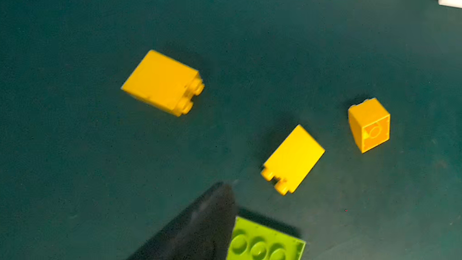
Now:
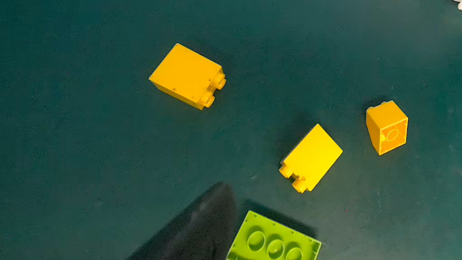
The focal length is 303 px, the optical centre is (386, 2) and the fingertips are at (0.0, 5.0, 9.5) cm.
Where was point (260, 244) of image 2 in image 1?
[243, 247]
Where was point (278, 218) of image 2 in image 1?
[261, 221]
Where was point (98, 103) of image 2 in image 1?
[69, 114]
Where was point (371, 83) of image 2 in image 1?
[353, 82]
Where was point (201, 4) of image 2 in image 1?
[176, 8]
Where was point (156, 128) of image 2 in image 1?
[131, 137]
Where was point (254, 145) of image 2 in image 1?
[234, 149]
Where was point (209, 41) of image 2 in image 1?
[184, 47]
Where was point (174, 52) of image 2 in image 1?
[147, 59]
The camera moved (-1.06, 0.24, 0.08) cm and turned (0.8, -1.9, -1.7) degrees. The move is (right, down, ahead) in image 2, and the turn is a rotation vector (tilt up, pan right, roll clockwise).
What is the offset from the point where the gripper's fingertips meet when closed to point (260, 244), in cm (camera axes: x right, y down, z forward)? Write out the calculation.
In image 1: (243, 247)
Lens distortion: small, but non-square pixels can throw off triangulation
Estimated depth: about 22.6 cm
Right of the camera: about -9.5 cm
Down from the camera: about 16.9 cm
From the fingertips = (right, down, depth) - fingertips = (-9.5, 16.9, 22.6) - (0.0, 5.0, 9.5) = (-9.5, 11.9, 13.1) cm
Between the fingers? no
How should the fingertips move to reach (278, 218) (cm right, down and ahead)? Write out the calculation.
In image 1: (261, 221)
Lens distortion: small
With the camera's turn undone = (261, 221) rotated by (-0.8, 1.9, 1.7) degrees = (265, 221)
Parallax in x = 265 - 278 = -13 px
Pixels from centre = 265 - 386 = -121 px
Depth = (focal length * move right - pixels from centre * move ahead) / parallax = (303 * (-1.06) - (-121) * 0.08) / (-13) = (-321.18 - (-9.68)) / (-13) = -311.5 / (-13) = 24.0 cm
Right of the camera: about -8.6 cm
Down from the camera: about 16.0 cm
From the fingertips = (right, down, depth) - fingertips = (-8.6, 16.0, 24.0) - (0.0, 5.0, 9.5) = (-8.6, 11.0, 14.5) cm
Between the fingers? no
